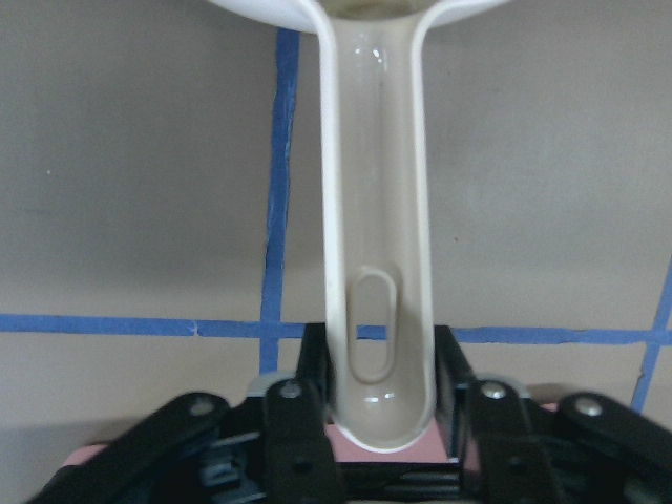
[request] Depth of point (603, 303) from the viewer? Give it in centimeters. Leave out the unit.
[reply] 27.2
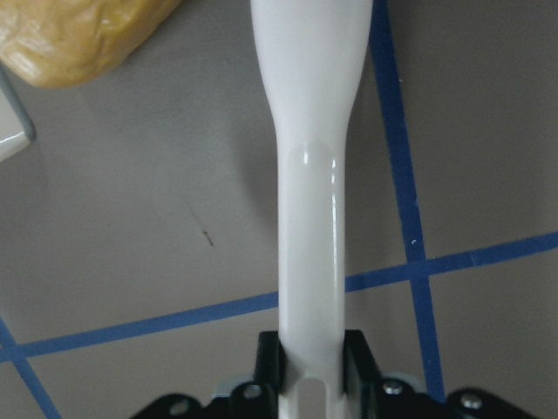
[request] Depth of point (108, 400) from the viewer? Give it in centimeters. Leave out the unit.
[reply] 24.6
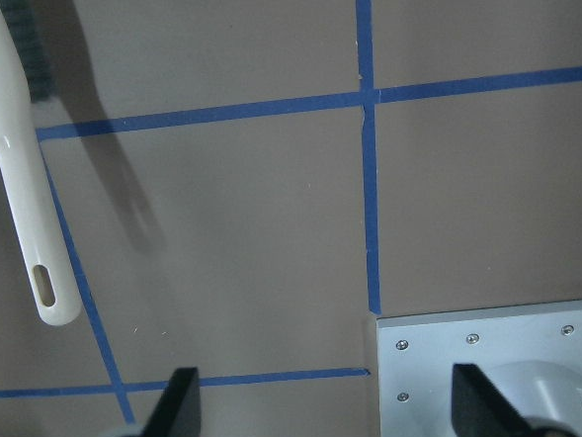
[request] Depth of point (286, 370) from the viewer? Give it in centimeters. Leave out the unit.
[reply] 42.2
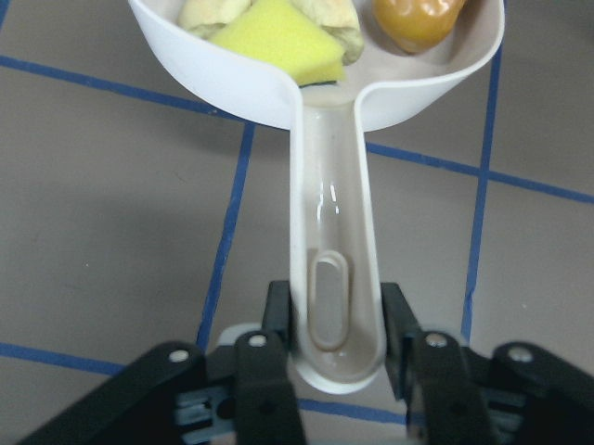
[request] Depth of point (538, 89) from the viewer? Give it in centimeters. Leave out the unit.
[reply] 48.3
